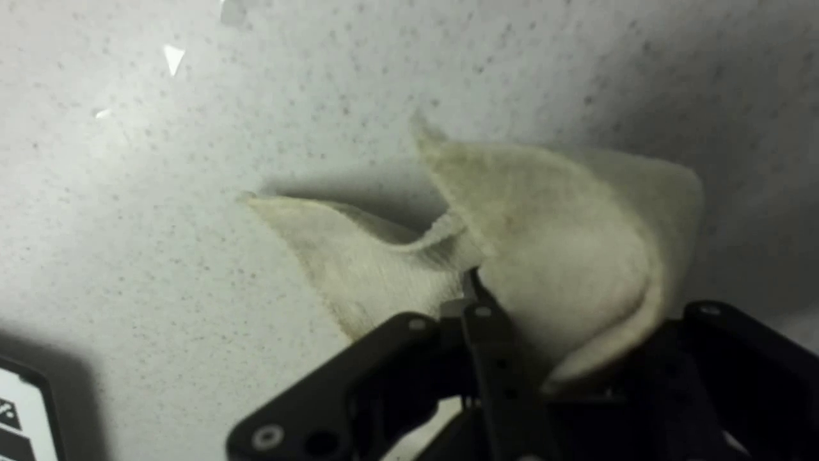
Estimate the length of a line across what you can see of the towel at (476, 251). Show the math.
Physical size: about 13.9 cm
Opposite edges: (252, 208), (677, 290)
Size in the image = sqrt((677 - 252)^2 + (290 - 208)^2) = 433 px
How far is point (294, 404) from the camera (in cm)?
9.2
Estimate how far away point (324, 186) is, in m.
0.167
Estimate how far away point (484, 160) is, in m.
0.146
